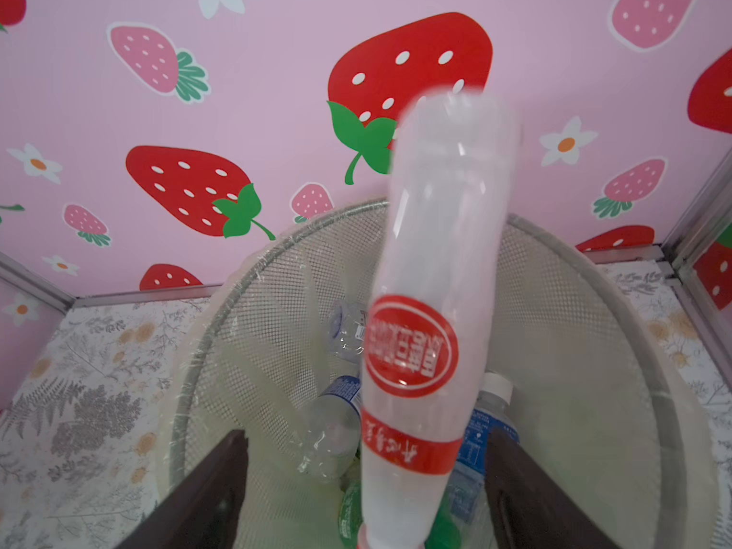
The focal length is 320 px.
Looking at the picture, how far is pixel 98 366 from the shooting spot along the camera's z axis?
0.60 meters

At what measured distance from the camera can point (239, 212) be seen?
0.51 meters

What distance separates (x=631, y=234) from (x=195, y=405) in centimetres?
61.2

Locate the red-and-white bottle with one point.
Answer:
(415, 345)

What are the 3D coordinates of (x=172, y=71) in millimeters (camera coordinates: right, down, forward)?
(-217, -214, 355)

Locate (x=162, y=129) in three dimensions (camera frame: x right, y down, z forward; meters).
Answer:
(-0.264, -0.176, 0.413)

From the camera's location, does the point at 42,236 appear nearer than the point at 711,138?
No

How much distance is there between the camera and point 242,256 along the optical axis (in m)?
0.59

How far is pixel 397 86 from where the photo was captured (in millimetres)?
352

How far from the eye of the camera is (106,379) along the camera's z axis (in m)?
0.58

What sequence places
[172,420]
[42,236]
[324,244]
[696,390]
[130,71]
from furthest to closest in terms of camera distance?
[42,236]
[696,390]
[130,71]
[324,244]
[172,420]

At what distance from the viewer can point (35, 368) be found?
0.63m

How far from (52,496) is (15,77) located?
0.54 metres

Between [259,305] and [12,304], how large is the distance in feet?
2.49

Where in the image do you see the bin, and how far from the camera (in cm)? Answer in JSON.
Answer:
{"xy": [609, 310], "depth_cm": 17.7}

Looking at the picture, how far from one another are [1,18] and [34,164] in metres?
0.20

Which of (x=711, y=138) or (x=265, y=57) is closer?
(x=265, y=57)

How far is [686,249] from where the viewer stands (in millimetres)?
478

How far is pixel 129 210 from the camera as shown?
0.53 m
